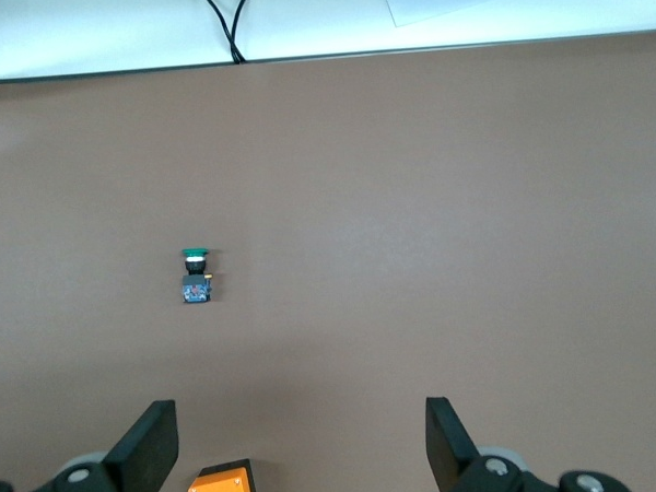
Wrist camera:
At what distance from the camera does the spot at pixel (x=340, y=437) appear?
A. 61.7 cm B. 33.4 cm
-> A
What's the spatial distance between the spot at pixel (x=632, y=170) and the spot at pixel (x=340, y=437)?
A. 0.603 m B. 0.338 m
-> A
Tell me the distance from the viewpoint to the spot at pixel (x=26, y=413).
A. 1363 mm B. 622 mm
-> B
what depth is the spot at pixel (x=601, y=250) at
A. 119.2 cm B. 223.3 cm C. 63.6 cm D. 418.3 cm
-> C
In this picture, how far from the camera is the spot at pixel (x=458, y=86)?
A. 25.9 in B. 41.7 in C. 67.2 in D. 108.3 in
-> A
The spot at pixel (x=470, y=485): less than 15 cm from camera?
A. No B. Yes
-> B
